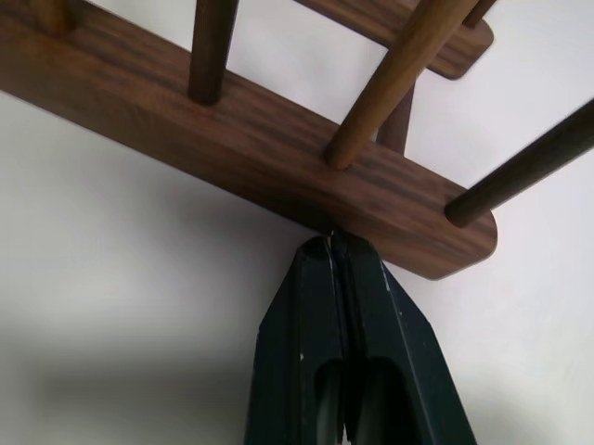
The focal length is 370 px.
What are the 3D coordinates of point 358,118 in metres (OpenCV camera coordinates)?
(0.014, -0.022, 0.077)

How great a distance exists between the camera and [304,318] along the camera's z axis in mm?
62

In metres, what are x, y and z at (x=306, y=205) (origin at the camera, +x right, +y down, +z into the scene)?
(0.004, -0.004, 0.094)

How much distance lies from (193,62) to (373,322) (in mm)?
63

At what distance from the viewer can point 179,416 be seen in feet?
0.265

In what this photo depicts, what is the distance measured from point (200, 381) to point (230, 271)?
1.09 inches

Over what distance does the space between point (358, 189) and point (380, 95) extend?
0.026 meters

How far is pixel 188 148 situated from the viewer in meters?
0.088

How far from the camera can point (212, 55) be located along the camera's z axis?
74 millimetres

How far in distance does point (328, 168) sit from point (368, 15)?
0.099 m

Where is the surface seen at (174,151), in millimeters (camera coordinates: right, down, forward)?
(-29, -18, 92)

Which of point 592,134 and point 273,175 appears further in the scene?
point 273,175

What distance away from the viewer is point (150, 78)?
0.084 metres

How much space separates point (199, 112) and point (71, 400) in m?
0.069

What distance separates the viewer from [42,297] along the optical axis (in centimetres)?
8.3

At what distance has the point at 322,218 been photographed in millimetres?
96

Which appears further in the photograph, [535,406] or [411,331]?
[535,406]

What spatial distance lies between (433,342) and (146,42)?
0.090m

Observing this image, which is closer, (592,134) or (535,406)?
(592,134)

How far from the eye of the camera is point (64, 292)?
3.34 inches

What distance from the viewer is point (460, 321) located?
113 mm
